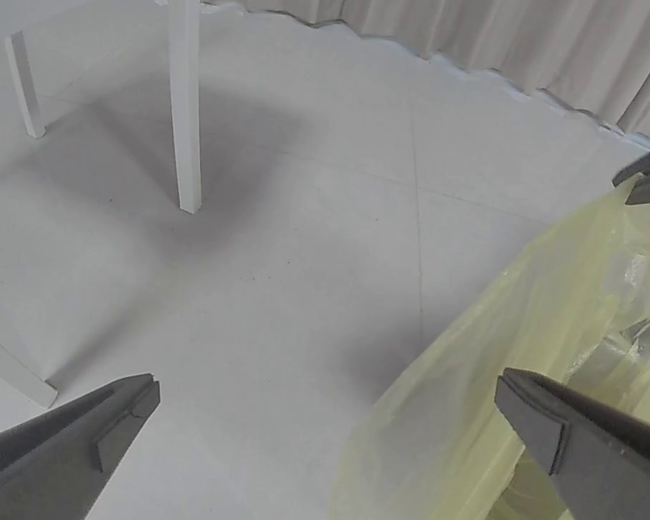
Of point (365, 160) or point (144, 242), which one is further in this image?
point (365, 160)

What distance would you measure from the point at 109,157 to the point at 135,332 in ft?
1.083

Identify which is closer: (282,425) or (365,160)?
(282,425)

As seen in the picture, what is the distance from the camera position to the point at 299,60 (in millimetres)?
907

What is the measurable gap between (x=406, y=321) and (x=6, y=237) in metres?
0.581

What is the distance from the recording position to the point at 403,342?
1.617ft

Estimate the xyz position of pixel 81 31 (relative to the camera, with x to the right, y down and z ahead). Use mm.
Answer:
(-695, -622, 801)

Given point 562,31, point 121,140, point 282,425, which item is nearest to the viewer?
point 282,425

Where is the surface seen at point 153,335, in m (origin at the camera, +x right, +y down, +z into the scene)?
(-0.202, 0.094, 0.421)

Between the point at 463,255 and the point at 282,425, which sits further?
the point at 463,255

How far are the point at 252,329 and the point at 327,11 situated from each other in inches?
41.78

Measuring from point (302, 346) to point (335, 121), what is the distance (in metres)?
0.506

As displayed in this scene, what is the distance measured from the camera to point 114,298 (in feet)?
1.417

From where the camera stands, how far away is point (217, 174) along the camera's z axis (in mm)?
596

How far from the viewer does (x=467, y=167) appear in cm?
77.1

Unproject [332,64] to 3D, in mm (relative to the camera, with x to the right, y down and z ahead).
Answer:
(24, -534, 934)

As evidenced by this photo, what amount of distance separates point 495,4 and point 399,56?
1.145 feet

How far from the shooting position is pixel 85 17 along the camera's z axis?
0.860 meters

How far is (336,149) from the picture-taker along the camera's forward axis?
2.313ft

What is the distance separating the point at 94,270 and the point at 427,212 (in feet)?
1.772

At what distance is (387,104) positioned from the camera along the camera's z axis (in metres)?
0.861

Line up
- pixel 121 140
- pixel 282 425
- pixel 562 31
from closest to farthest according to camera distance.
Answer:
pixel 282 425 < pixel 121 140 < pixel 562 31

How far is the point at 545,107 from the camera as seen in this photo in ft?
3.613
